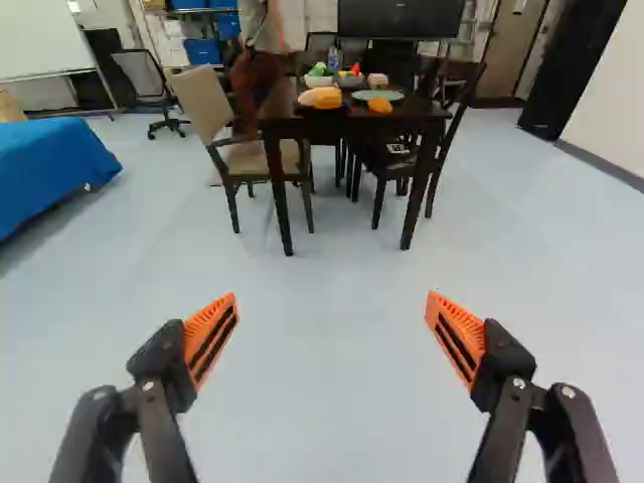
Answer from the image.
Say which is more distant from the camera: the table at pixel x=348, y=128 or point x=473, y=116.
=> Point x=473, y=116
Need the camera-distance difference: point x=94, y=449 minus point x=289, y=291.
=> -114.6 cm
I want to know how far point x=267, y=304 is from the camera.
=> 116.8 cm
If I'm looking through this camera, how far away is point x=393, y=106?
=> 109.1 cm
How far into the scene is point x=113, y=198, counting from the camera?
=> 189.7 cm
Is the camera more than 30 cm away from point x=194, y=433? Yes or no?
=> Yes
